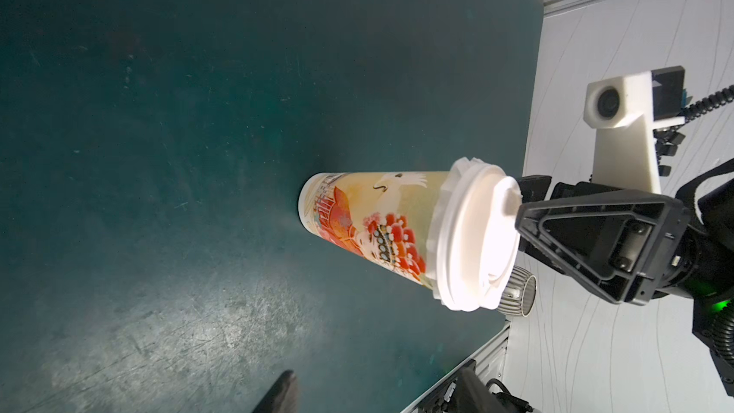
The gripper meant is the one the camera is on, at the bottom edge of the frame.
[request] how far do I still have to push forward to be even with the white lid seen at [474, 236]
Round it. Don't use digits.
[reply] Seven centimetres.
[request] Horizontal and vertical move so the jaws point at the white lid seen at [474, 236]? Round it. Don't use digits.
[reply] Five centimetres to the right; two centimetres up.
